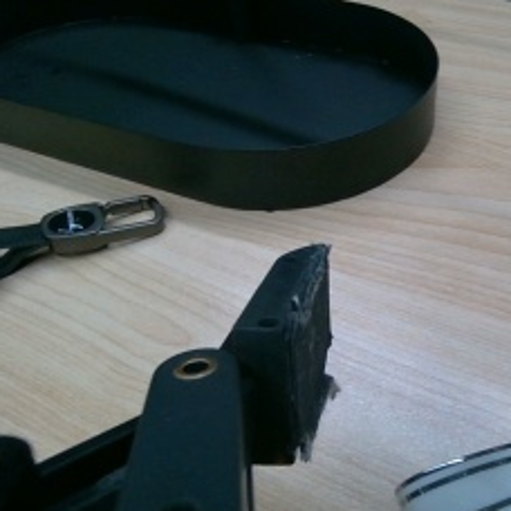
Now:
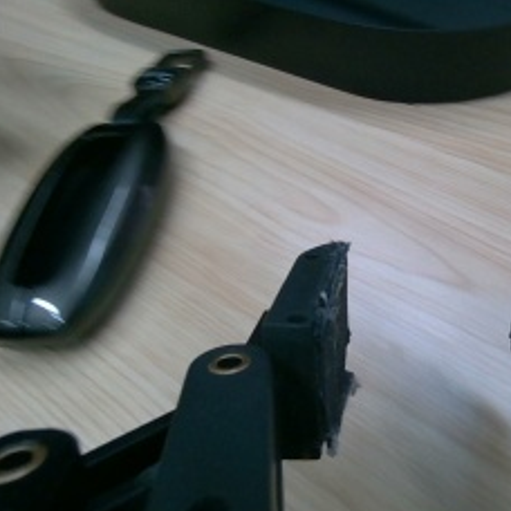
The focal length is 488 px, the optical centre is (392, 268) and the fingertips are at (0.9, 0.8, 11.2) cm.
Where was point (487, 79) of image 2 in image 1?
[344, 181]
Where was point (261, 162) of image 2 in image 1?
[115, 285]
